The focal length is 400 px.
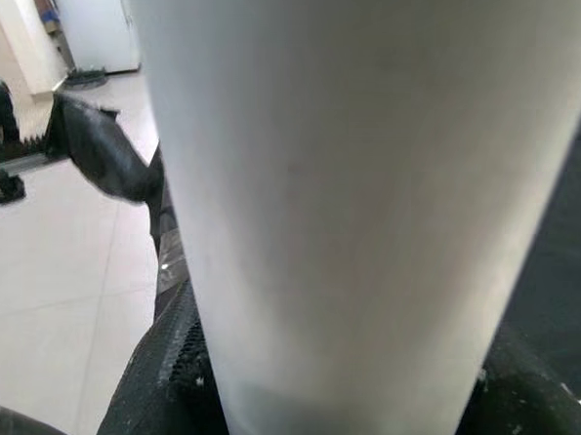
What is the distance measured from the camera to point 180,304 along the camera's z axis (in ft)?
0.239

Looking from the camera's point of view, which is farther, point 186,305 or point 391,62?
point 186,305

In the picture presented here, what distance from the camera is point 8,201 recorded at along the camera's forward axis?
0.579 ft

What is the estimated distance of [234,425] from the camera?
64mm

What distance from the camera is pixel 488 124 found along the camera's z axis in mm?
43

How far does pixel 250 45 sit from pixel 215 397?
5.1 centimetres

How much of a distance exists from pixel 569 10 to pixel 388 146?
2.1 centimetres

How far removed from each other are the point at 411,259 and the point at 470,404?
0.096 ft

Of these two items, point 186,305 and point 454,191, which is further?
point 186,305

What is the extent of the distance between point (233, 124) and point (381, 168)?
1.8cm

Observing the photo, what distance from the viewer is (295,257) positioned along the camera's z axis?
0.174 ft

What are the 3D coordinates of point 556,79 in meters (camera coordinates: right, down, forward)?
(0.027, -0.014, 0.041)

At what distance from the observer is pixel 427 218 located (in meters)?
0.049

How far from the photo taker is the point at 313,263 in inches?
2.10

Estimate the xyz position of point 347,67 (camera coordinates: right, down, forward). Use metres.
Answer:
(0.006, -0.016, 0.042)

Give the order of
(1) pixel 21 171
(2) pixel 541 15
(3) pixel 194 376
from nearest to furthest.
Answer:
(2) pixel 541 15 < (3) pixel 194 376 < (1) pixel 21 171

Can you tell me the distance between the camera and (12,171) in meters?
0.176

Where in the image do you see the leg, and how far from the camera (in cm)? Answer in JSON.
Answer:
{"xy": [365, 180], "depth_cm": 4.8}
